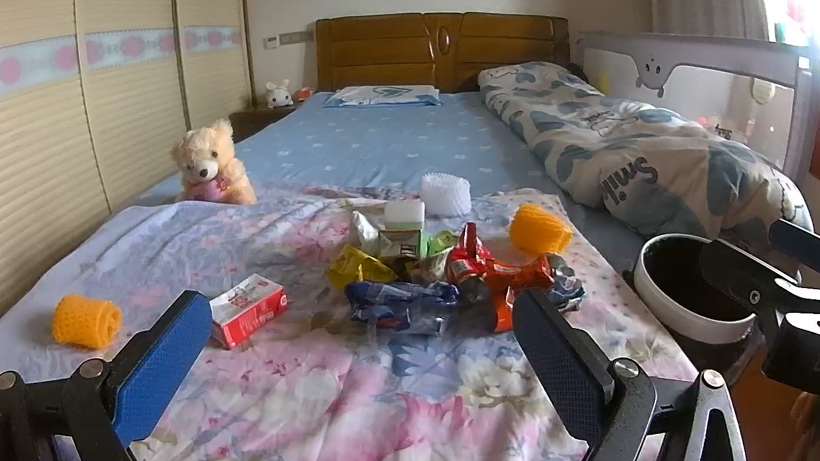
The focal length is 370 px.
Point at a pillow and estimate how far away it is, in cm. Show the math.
Position in the image: (388, 93)
Opposite edges: (329, 96), (439, 94)
Span in pixels = √((439 − 329)² + (96 − 94)²) = 110 px
True span ≈ 66.9 cm
Depth = focal length × true span / span in pixels = 370 × 66.9 / 110 = 225.0 cm
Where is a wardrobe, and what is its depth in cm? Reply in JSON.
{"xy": [83, 13], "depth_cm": 113.7}
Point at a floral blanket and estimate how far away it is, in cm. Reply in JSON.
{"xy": [310, 442], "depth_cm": 21.8}
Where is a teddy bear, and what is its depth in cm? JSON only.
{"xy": [211, 170], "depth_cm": 67.8}
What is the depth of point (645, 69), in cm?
120.7
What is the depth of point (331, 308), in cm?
37.3
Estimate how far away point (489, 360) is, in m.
0.281
